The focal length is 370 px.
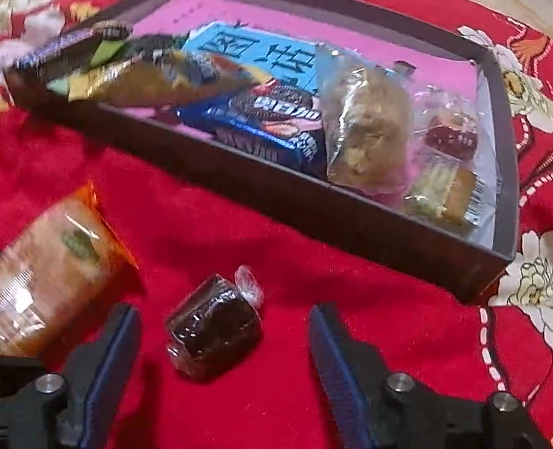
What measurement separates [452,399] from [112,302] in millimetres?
128

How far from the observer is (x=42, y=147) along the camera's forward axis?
0.174m

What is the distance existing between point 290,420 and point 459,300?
89 millimetres

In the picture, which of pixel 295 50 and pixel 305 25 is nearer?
pixel 295 50

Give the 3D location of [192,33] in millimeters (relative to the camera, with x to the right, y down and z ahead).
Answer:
(-66, -158, 274)

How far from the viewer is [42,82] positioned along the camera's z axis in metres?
0.160

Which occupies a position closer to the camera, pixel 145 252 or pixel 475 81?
pixel 145 252

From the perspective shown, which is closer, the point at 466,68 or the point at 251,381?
the point at 251,381

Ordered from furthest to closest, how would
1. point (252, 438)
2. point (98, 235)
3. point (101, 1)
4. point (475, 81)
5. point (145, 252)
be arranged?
point (101, 1)
point (475, 81)
point (145, 252)
point (98, 235)
point (252, 438)

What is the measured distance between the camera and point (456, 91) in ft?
0.810

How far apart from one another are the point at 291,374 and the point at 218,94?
143mm

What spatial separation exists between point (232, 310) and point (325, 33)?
258mm

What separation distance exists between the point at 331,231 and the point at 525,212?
12.3 centimetres

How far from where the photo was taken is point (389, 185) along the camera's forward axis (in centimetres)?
15.5

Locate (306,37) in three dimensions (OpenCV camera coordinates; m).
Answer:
(0.029, -0.153, 0.280)

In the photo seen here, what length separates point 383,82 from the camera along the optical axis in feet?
0.524

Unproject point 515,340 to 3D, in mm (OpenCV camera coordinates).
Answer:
(104, 49, 130)

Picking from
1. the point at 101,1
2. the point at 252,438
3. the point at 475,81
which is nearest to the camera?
the point at 252,438

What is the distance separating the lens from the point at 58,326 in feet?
0.389

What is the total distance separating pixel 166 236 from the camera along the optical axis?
0.512 feet

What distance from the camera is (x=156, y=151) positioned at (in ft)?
0.543

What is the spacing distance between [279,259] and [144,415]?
0.080 m

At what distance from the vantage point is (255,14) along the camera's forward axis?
0.301m
